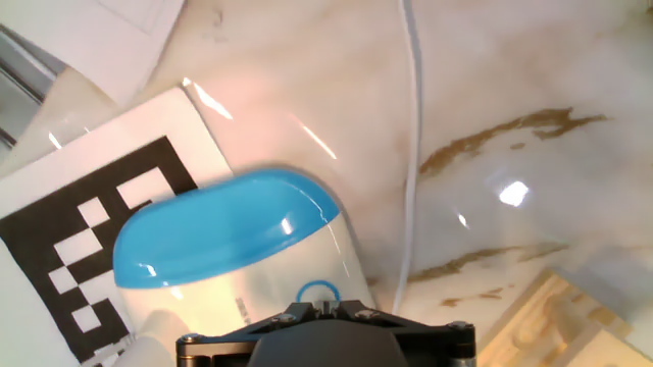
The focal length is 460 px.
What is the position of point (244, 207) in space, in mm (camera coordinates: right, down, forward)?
(-53, 11, 283)

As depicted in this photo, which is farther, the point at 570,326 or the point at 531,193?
the point at 531,193

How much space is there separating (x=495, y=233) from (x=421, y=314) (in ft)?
0.241

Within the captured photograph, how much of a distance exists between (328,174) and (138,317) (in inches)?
6.12

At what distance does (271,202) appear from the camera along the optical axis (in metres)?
0.282

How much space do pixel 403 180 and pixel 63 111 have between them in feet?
0.750

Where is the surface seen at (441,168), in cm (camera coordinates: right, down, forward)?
(7.0, -1.3, 29.1)

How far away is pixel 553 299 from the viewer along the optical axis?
29.2 cm

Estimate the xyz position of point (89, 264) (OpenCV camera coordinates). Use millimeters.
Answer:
(-173, 54, 333)

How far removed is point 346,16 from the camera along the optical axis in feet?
0.903

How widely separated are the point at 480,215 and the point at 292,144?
0.129m

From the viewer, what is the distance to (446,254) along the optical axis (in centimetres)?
30.3

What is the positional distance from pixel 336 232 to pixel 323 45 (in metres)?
0.115

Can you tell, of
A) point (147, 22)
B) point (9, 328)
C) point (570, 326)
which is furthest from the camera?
point (9, 328)

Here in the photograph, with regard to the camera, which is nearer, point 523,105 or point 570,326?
point 570,326

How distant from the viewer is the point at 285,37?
281 millimetres

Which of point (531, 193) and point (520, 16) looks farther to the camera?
point (531, 193)

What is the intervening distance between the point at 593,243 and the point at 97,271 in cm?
33.7

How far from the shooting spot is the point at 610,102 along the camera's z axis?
0.889ft

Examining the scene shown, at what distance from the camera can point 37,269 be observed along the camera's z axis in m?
0.338

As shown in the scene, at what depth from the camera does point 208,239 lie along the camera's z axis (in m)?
0.286

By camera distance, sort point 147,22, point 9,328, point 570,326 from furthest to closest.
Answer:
point 9,328
point 147,22
point 570,326

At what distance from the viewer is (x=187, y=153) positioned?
0.304 meters
